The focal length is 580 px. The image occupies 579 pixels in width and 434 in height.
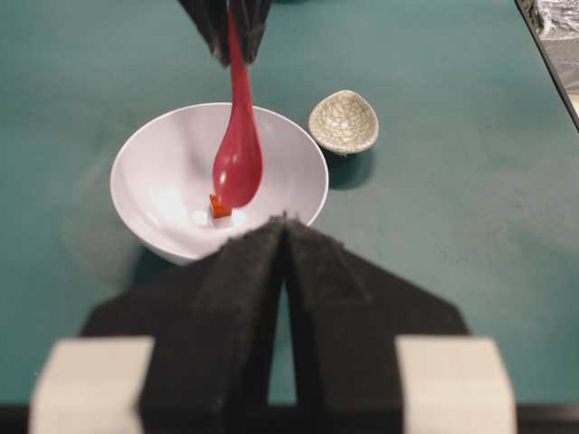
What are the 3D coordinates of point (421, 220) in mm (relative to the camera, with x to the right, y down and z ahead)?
(92, 5, 377)

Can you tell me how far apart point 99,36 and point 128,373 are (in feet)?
1.56

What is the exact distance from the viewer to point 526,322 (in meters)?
0.33

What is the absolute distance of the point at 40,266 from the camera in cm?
33.7

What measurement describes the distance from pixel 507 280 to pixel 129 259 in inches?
8.95

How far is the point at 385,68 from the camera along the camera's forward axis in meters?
0.49

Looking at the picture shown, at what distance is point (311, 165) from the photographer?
0.33 meters

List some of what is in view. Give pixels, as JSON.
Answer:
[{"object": "red block", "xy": [219, 207]}]

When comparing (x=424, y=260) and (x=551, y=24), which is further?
(x=551, y=24)

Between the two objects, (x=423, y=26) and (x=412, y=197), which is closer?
(x=412, y=197)

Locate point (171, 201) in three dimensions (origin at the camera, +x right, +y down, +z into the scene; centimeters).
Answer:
(-6.5, -0.7, 34.3)

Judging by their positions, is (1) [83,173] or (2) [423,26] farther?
(2) [423,26]

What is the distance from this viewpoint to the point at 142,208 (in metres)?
0.32

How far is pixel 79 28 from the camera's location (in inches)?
19.71

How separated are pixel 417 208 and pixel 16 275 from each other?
0.25m

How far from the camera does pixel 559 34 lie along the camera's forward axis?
120.2cm

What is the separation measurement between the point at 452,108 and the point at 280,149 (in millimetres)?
180

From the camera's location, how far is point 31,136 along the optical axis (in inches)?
16.07
